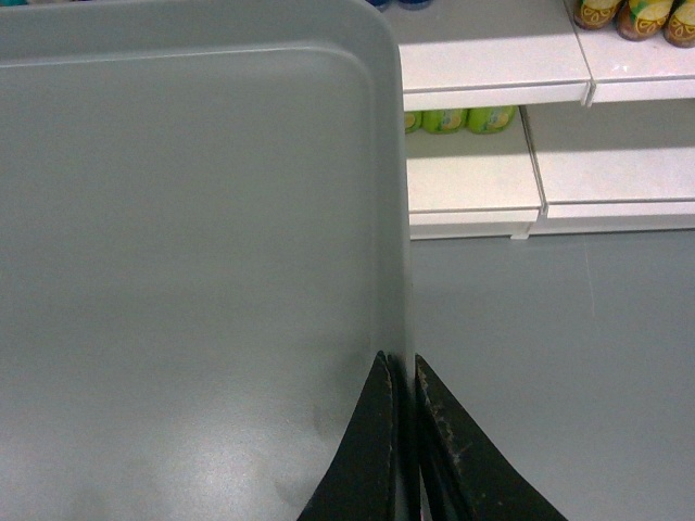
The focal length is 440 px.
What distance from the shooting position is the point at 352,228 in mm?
121

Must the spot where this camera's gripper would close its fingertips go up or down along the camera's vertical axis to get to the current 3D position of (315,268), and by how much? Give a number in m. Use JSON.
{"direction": "up", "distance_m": 0.023}

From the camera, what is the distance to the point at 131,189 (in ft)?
0.430

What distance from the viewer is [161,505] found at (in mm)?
94

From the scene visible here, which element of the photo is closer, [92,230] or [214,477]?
[214,477]

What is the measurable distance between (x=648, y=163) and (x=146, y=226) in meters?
1.052

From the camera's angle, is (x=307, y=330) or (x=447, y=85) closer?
(x=307, y=330)

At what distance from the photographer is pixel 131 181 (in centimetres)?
13.2

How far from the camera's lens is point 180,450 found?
0.099 metres

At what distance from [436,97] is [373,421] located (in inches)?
28.07

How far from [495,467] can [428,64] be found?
2.519 ft

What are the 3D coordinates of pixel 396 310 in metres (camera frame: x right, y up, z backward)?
(0.010, -0.010, -0.103)

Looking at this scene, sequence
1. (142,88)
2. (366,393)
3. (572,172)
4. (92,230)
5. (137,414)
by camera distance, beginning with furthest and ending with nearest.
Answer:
(572,172)
(142,88)
(92,230)
(137,414)
(366,393)

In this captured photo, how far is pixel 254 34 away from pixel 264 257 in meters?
0.083

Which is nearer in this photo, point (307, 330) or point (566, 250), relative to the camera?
point (307, 330)

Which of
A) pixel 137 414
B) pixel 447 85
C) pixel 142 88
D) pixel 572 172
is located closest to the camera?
pixel 137 414

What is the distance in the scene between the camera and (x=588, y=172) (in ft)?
2.980

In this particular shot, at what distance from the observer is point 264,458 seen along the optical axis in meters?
0.097

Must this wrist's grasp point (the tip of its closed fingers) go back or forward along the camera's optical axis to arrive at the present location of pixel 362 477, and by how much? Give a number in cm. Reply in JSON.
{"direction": "back", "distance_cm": 3.7}

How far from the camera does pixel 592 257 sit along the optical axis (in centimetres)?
100.5

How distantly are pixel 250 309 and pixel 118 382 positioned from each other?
36 mm

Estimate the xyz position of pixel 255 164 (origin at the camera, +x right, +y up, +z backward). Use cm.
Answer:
(-3.1, 3.2, -13.3)

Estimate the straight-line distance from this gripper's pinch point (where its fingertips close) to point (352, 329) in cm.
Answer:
1.4

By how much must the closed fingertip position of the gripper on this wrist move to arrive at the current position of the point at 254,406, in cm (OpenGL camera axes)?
(-3.3, -1.0, -0.1)

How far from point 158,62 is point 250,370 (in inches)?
4.64

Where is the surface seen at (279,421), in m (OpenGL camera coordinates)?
(-0.017, -0.036, -0.100)

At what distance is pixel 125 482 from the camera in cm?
9.7
